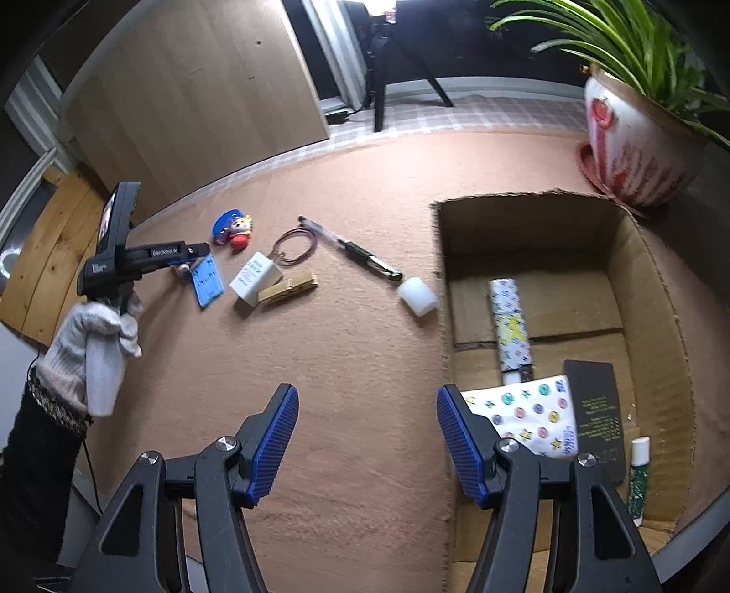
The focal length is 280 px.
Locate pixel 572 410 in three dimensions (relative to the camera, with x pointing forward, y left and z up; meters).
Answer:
(0.132, -0.127, -0.058)

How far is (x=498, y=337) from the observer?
0.184m

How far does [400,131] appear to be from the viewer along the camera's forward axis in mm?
352

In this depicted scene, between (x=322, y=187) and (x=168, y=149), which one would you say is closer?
(x=322, y=187)

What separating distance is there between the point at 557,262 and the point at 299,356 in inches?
9.37

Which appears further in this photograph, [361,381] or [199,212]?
[199,212]

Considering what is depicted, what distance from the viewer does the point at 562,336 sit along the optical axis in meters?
0.177

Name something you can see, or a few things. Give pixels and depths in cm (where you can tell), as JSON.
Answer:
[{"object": "tabletop", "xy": [347, 365], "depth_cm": 22.0}, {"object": "cardboard box", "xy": [657, 283]}]

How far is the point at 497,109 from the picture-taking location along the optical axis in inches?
13.19

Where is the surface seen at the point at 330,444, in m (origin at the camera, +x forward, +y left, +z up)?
(0.196, 0.027, -0.097)

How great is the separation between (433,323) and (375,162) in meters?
0.234

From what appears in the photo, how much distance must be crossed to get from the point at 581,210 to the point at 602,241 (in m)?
0.044

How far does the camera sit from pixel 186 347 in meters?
0.278

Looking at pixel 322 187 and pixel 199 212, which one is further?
pixel 199 212

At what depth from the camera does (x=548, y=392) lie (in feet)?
0.467

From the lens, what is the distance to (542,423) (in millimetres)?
134

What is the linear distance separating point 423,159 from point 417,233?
0.126 meters

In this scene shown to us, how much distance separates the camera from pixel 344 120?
40.9 cm
